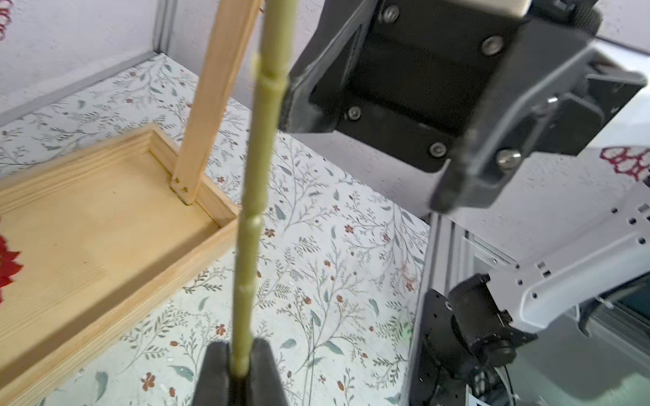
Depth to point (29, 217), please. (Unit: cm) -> 44.0 centimetres
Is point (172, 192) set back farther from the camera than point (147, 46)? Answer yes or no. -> No
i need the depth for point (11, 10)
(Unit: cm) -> 46.0 centimetres
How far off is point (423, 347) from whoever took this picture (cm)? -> 61.7 centimetres
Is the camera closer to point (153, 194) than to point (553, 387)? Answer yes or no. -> Yes
